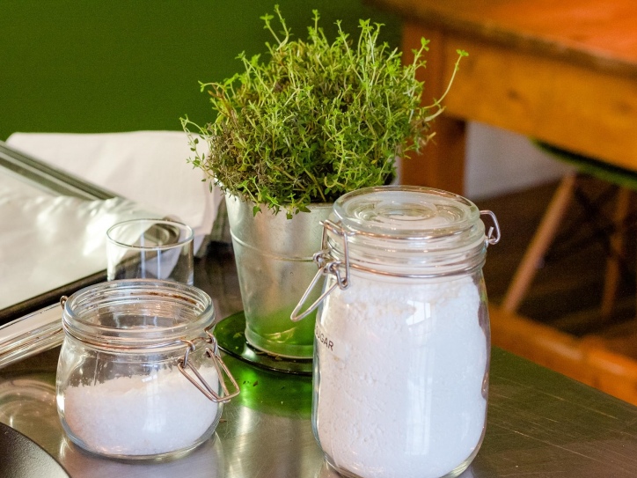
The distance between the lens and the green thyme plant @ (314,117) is 916 millimeters.
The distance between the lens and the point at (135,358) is 830 millimeters.
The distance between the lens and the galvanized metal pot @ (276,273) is 943 millimeters.
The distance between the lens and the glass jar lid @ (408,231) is 789 millimeters.
